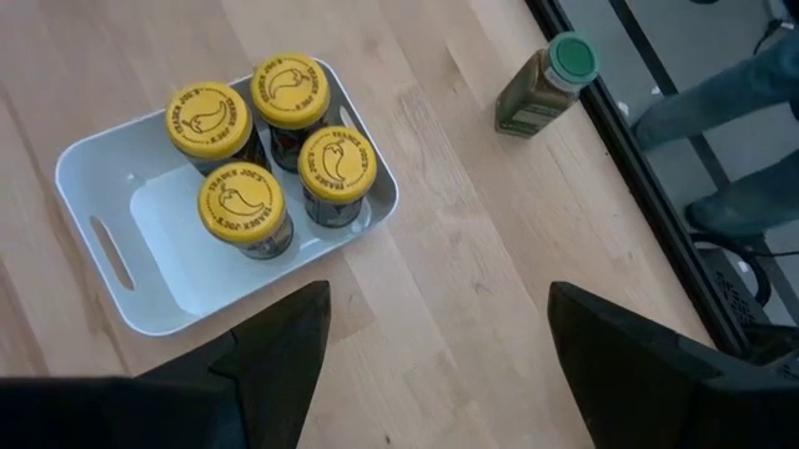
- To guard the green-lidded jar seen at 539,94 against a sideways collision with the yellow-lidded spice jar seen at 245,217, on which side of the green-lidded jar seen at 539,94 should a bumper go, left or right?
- Left.
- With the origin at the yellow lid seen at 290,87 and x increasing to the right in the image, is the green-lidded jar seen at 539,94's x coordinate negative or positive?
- Positive.
